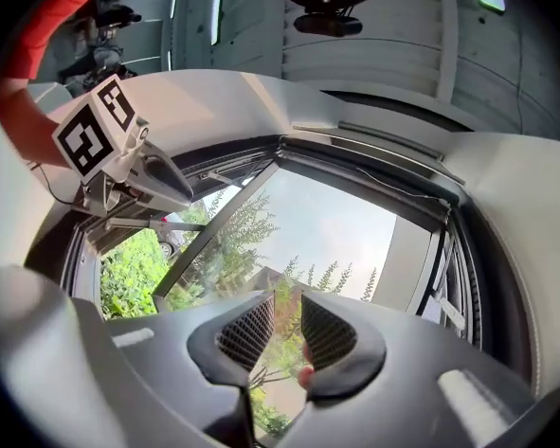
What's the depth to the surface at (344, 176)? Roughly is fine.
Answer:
roughly 0.45 m
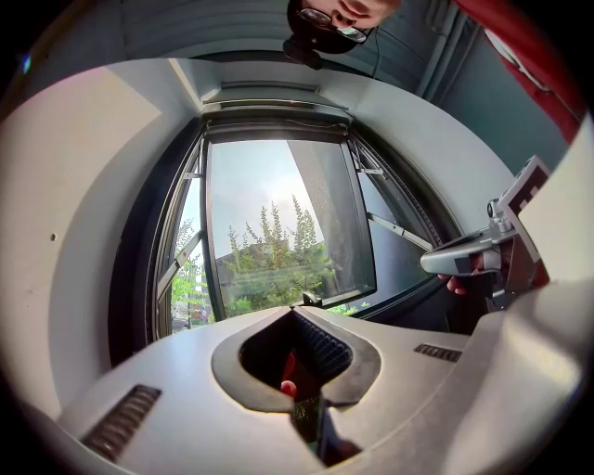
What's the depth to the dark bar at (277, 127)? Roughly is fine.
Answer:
roughly 0.52 m
